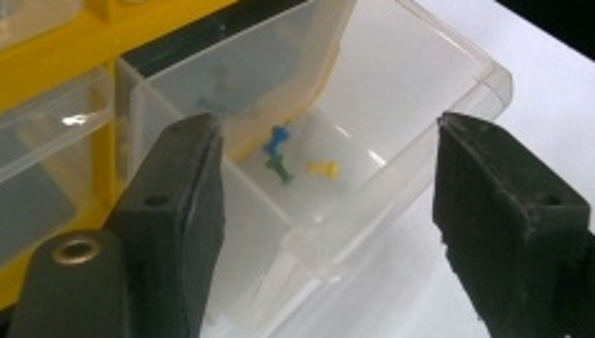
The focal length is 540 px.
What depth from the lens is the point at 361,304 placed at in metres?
0.25

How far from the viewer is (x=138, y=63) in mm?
169

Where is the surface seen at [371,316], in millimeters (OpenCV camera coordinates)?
(32, 65, 249)

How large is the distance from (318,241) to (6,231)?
0.12 m

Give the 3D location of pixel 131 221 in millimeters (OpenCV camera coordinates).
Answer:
(-23, 7, 75)

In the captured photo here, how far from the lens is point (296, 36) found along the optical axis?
0.715ft

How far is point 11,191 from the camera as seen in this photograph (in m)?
0.17

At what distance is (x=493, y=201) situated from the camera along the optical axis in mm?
78

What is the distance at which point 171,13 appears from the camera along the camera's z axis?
0.16 metres

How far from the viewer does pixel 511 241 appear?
0.245ft

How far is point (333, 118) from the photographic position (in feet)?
0.95

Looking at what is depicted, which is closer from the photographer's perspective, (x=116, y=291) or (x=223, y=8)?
(x=116, y=291)

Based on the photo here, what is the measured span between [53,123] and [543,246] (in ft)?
0.41

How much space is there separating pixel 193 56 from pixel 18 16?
0.06 metres

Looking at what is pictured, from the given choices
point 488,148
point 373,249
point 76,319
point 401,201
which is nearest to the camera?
point 76,319

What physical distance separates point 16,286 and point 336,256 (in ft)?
0.41

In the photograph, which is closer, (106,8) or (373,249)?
(106,8)

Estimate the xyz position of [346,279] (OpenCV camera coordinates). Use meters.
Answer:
(0.022, 0.050, 0.257)

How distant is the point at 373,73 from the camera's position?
247mm

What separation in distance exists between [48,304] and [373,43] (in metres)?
0.20

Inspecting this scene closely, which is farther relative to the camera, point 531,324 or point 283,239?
point 283,239

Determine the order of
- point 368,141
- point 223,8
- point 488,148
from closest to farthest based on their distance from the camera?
1. point 488,148
2. point 223,8
3. point 368,141
